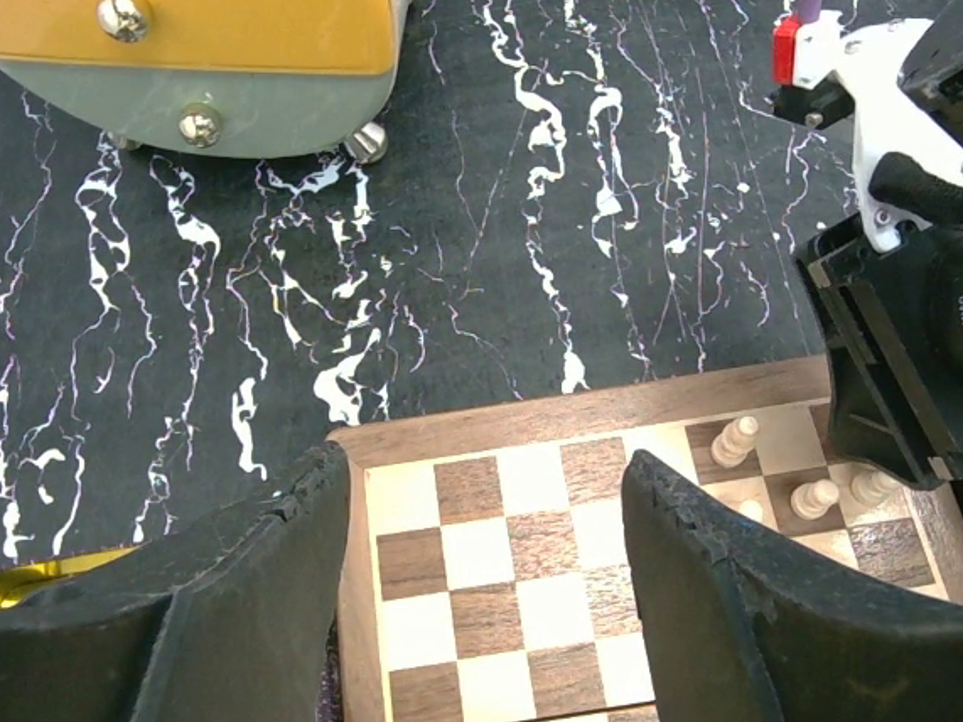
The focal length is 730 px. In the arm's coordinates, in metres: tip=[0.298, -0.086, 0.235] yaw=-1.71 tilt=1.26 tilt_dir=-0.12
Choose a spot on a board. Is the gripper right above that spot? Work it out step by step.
Board: at (494, 672)
Spot straight below the gripper: (507, 575)
Error right in the picture: about -0.005 m
Error up in the picture: about -0.041 m
Picture right, in the arm's axes = (cos(yaw), sin(yaw)) = (cos(-1.71), sin(-1.71)) = (-0.139, -0.990)
Picture up, in the arm's axes = (-sin(yaw), cos(yaw)) = (0.990, -0.139)
Move = error right * picture right + error up * picture up = -0.005 * (-0.139, -0.990) + (-0.041) * (0.990, -0.139) = (-0.040, 0.011) m
Target = tip + move = (0.298, -0.086) + (-0.040, 0.011) = (0.258, -0.075) m
Distance to move = sqrt((-0.040)^2 + 0.011^2) = 0.041 m
Lined up (within 0.02 m)? 0.041 >= 0.02, so no
